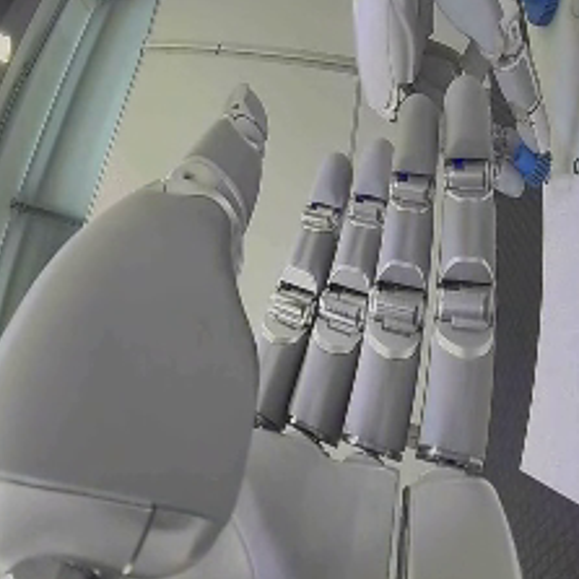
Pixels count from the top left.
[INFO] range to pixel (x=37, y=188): 1.6m
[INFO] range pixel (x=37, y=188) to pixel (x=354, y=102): 1.7m
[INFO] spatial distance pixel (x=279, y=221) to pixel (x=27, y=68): 1.7m
